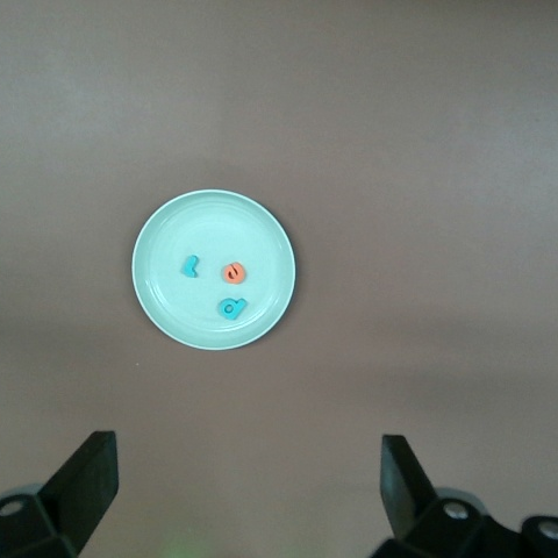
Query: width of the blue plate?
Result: 19.7 centimetres
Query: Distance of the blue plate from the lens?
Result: 55.8 centimetres
